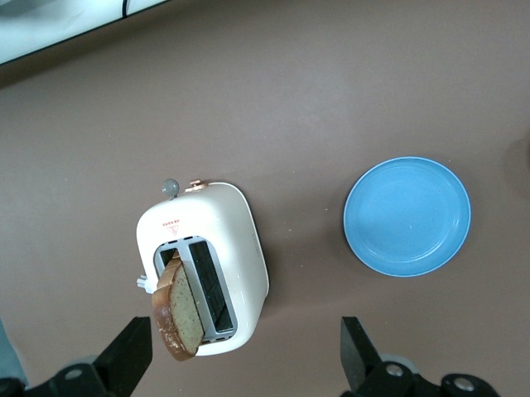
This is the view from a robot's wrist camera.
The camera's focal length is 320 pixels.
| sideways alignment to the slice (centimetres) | left: 9.5 |
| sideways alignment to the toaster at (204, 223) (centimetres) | left: 7.0 |
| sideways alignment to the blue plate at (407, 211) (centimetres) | right: 24.2 |
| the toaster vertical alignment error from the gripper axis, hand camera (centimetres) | up: 1.3 |
